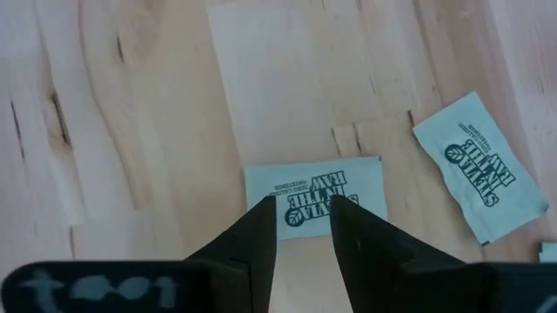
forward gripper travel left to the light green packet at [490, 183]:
2 centimetres
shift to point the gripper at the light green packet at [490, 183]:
Right 8 centimetres, up 0 centimetres
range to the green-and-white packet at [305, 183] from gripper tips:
2 centimetres
